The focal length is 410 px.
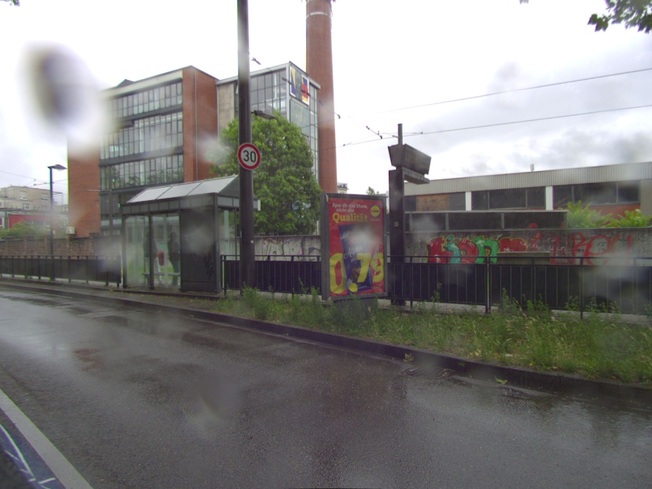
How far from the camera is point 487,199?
22.3m

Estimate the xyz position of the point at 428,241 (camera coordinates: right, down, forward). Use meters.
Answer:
(4.37, -0.15, 17.13)

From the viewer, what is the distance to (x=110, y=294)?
12529 millimetres

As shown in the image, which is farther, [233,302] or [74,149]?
[74,149]

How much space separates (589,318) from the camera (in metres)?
5.33

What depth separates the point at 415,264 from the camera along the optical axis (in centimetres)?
776

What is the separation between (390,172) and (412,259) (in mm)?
1759

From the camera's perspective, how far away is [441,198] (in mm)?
23484

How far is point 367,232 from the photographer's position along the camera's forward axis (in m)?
7.49

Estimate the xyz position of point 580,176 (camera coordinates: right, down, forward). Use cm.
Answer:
(1286, -334, 2022)

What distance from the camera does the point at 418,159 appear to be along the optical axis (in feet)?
28.3

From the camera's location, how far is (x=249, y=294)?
8510 mm

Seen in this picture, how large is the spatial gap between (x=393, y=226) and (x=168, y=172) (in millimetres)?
37246

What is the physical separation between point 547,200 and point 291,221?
60.8ft

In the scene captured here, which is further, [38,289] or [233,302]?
[38,289]

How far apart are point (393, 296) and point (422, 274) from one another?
0.73 meters

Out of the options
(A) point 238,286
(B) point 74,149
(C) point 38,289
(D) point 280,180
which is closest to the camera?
(A) point 238,286

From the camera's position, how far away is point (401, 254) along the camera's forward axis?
8.04m

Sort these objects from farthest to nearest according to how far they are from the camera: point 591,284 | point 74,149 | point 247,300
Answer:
point 74,149 > point 247,300 > point 591,284

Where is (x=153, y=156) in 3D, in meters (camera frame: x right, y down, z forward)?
(-16.93, -8.45, 40.46)

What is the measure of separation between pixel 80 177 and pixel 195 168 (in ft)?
53.9

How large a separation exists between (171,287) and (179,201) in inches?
92.7

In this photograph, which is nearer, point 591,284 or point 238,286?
point 591,284
